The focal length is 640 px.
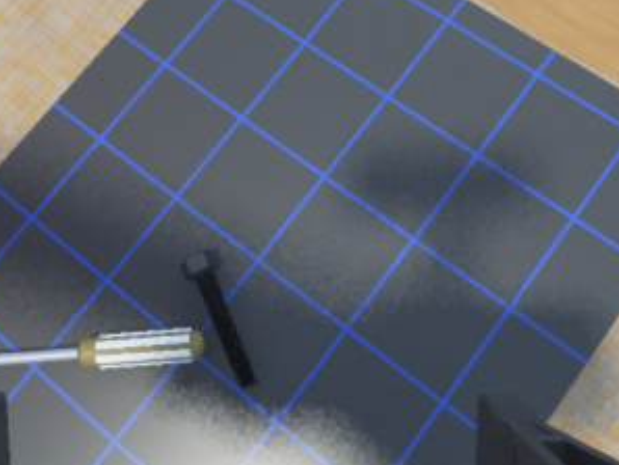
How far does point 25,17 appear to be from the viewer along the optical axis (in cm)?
34.2

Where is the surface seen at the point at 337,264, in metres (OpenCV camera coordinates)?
(0.013, 0.015, 0.304)

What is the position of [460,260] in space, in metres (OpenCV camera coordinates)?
(0.070, 0.013, 0.303)

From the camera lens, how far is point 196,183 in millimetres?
316

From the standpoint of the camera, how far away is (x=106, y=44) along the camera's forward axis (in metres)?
0.34

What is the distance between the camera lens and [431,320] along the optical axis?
0.975 ft

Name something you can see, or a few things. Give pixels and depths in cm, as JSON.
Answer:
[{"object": "bolt", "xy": [219, 314], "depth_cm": 29.0}, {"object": "screwdriver", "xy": [102, 351], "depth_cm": 28.5}]

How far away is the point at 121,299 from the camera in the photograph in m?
0.30

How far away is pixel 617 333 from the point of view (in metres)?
0.29

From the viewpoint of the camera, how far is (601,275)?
0.30 m

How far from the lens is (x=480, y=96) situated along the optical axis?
0.32 meters
